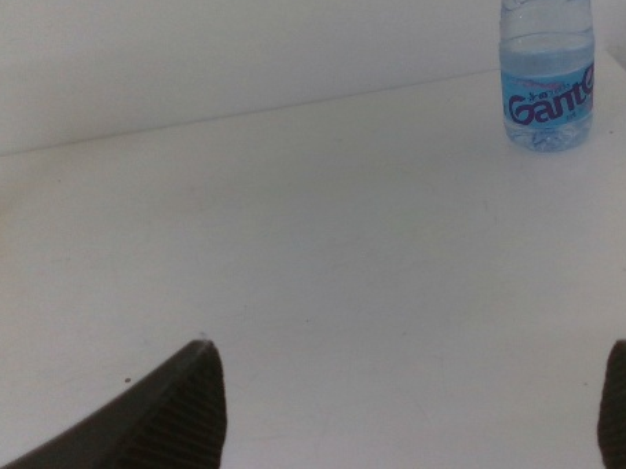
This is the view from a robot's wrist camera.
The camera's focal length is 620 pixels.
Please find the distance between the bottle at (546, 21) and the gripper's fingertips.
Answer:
354 mm.
